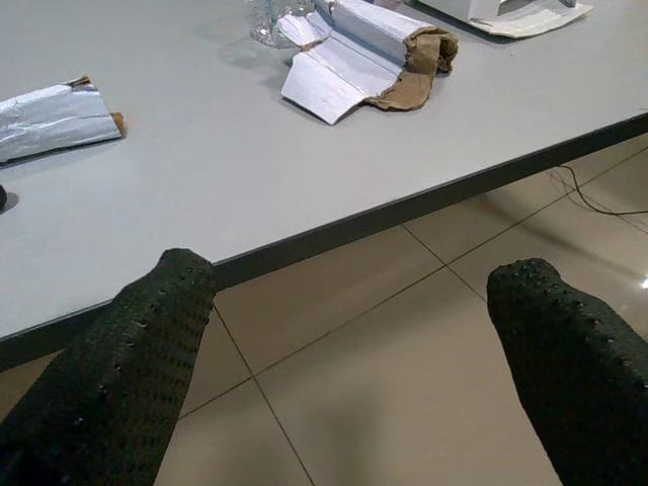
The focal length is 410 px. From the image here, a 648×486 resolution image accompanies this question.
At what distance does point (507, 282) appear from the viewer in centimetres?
9.0

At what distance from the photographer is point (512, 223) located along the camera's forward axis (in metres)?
1.156

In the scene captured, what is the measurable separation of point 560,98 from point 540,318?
0.690 ft

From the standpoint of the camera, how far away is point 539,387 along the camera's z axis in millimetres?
79

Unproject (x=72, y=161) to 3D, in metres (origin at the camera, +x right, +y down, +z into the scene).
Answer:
(-0.120, -0.037, 0.196)

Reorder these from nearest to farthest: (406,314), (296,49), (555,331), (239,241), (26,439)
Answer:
1. (26,439)
2. (555,331)
3. (239,241)
4. (296,49)
5. (406,314)

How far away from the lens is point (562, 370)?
7.1 centimetres

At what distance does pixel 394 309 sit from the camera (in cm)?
96.5

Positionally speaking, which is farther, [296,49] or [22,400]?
[296,49]

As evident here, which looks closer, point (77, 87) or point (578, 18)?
point (77, 87)

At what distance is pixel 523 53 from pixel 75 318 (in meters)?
0.306

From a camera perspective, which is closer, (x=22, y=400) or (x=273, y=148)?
(x=22, y=400)

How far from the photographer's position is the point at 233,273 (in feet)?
0.534

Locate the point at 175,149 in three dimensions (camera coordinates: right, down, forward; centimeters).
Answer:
(-7.3, -4.5, 20.3)

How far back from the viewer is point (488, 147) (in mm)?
206

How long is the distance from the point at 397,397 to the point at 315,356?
18.8cm

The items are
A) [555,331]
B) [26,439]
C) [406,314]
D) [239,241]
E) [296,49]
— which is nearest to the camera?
[26,439]

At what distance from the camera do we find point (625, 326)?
0.069 meters

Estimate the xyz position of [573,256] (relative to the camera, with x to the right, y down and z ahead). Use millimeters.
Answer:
(657, 45, 1077)

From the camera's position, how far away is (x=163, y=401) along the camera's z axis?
7.1 centimetres

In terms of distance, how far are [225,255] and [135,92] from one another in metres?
0.143

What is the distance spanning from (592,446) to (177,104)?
23.5 centimetres

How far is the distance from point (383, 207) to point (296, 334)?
0.782m
